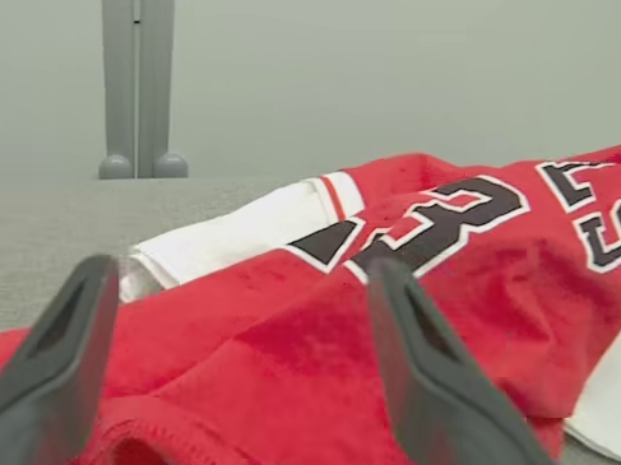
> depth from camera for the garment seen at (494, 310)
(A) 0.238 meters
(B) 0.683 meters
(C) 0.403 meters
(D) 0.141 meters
A
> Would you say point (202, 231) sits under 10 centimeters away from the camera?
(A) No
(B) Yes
A
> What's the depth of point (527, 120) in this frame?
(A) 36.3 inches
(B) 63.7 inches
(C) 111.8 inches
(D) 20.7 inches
A
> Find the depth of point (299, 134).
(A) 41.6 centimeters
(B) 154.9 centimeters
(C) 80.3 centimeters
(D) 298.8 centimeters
C
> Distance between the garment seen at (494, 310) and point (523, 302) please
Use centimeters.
1.0 centimeters
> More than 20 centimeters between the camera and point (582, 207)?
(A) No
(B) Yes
B
